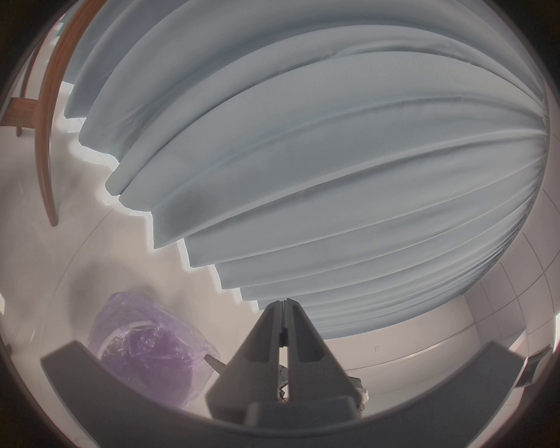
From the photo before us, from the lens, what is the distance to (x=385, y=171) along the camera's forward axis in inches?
14.22

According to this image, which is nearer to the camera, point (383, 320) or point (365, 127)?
point (365, 127)

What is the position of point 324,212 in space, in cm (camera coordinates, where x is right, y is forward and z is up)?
(12.5, 41.2, 3.4)

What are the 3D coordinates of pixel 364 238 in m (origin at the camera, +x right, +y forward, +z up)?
(0.308, 0.507, -0.051)

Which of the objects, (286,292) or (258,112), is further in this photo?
(286,292)

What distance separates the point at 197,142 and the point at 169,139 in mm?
61

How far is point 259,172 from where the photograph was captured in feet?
1.07

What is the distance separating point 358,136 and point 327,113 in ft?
0.26

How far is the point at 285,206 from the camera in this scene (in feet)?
1.45

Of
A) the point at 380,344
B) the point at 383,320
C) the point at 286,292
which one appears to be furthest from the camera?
the point at 380,344

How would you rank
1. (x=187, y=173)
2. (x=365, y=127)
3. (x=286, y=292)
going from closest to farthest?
(x=365, y=127), (x=187, y=173), (x=286, y=292)

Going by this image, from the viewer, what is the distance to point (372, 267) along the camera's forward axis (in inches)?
23.88

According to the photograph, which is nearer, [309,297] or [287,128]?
[287,128]

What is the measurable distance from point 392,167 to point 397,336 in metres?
2.86

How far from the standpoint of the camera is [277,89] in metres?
0.19

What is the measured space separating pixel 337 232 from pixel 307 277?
35.8 centimetres

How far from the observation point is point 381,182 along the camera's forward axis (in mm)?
365

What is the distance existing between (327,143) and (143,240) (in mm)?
639

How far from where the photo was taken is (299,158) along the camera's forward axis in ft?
0.98

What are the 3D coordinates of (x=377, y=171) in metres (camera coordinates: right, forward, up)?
(0.276, 0.368, 0.150)

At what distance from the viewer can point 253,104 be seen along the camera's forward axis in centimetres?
20.6

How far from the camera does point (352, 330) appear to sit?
5.427 ft

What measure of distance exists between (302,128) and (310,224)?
9.89 inches
